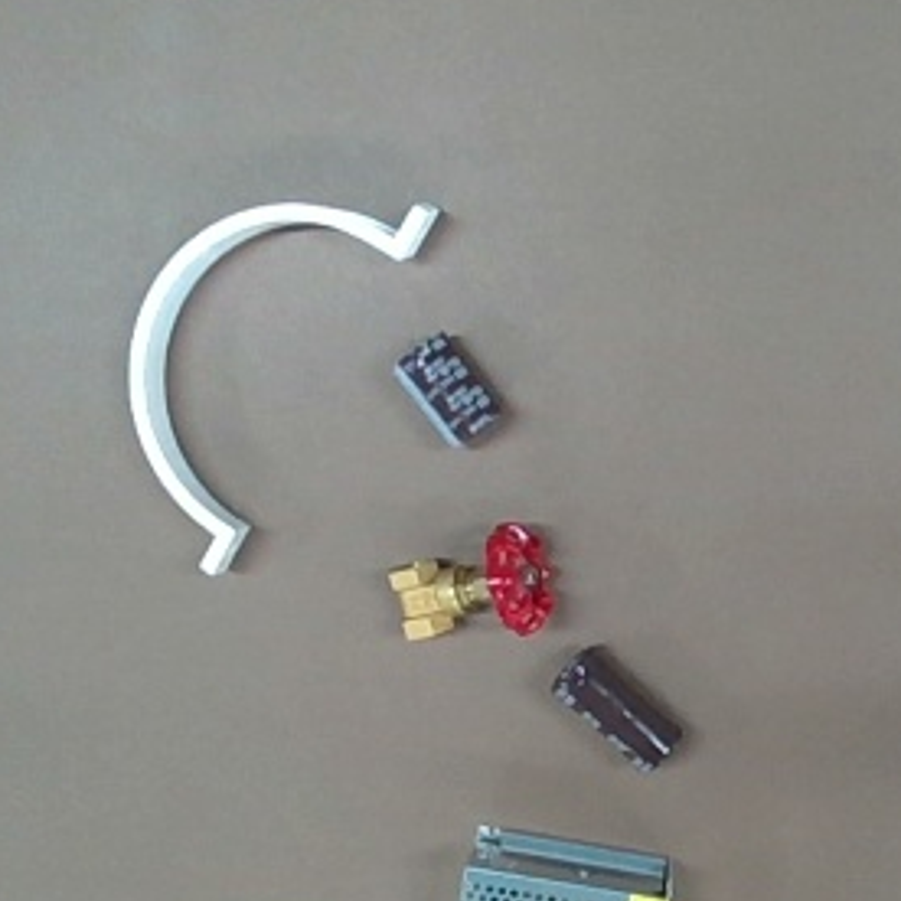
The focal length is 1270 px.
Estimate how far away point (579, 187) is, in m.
0.58
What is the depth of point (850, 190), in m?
0.57
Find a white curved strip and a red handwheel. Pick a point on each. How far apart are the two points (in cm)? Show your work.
White curved strip: at (399, 243), depth ≈ 56.4 cm
Red handwheel: at (514, 553), depth ≈ 56.8 cm
Difference across the image ≈ 14.7 cm
Depth difference = 56.8 - 56.4 = 0.4 cm
Total distance = √(difference across the image² + depth difference²) = √(14.7² + 0.4²) = 14.7 cm
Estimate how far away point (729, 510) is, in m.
0.60
